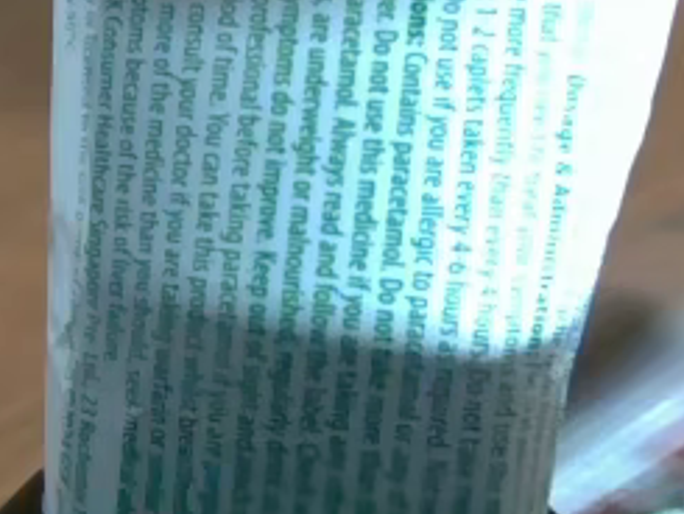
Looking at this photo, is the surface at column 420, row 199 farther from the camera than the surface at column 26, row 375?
no
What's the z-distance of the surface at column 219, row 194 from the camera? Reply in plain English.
Depth: 0.071 metres.
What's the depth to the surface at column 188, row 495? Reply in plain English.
Its depth is about 0.072 metres.
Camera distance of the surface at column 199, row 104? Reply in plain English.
Around 0.070 metres.
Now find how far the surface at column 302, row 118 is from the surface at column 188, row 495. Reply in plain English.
approx 0.031 metres
